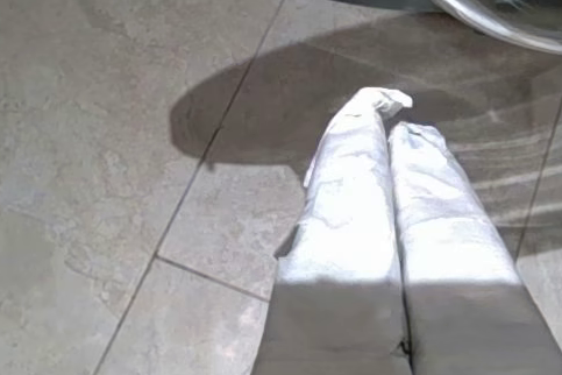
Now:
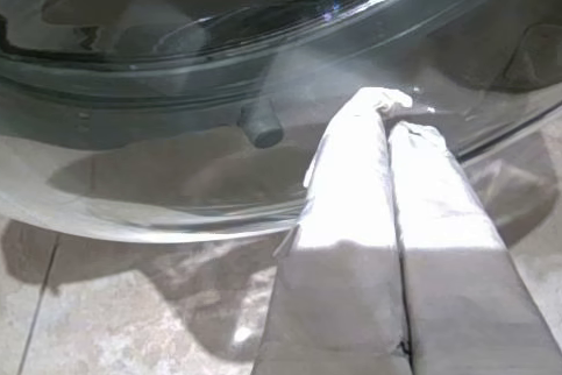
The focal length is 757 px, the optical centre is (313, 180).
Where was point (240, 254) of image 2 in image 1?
hidden
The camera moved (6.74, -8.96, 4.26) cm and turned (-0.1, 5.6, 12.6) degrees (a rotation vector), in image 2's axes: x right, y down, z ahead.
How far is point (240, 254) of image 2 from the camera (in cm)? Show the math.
Match in image 1: hidden, so can't triangulate
Estimated depth ≈ 75.4 cm
